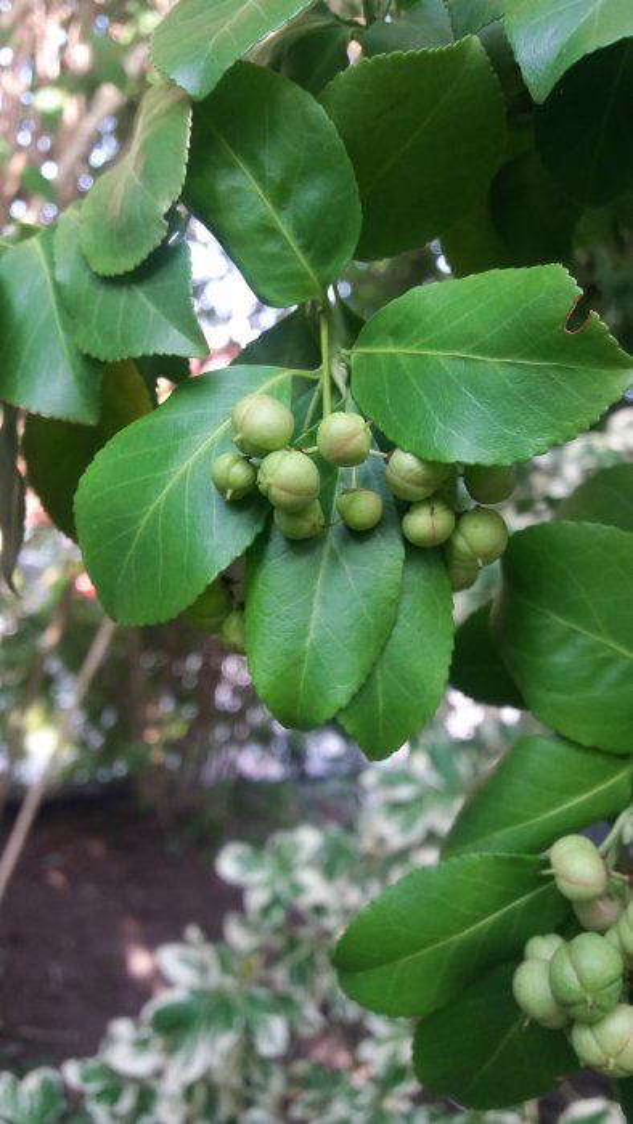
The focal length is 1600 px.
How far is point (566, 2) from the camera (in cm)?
19.7
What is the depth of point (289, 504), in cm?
20.3
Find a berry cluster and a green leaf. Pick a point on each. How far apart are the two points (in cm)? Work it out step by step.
Berry cluster: pixel (362, 503), depth ≈ 20.9 cm
Green leaf: pixel (320, 609), depth ≈ 21.2 cm
Difference in the image plane ≈ 1.5 cm
Depth difference = 21.2 - 20.9 = 0.3 cm
Total distance = √(difference in the image plane² + depth difference²) = √(1.5² + 0.3²) = 1.5 cm
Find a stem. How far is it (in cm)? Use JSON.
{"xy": [325, 363], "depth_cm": 22.0}
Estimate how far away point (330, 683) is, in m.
0.211
